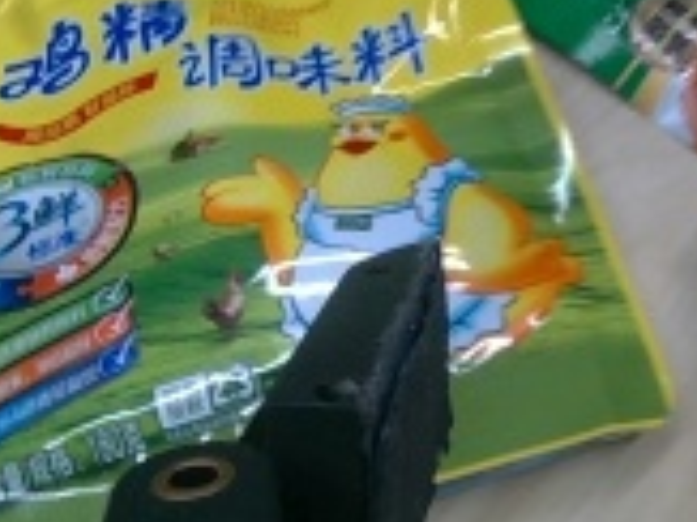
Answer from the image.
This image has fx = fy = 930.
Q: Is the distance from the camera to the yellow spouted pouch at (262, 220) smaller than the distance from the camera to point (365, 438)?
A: No
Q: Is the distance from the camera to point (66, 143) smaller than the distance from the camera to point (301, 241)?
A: No
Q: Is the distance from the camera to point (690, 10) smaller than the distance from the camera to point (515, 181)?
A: No
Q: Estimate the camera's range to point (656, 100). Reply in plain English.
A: Its depth is about 228 mm.
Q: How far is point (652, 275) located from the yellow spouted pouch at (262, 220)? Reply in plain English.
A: It's about 86 mm.
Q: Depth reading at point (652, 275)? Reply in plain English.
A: The camera is 203 mm from point (652, 275).
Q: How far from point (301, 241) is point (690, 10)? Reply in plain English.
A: approx 124 mm
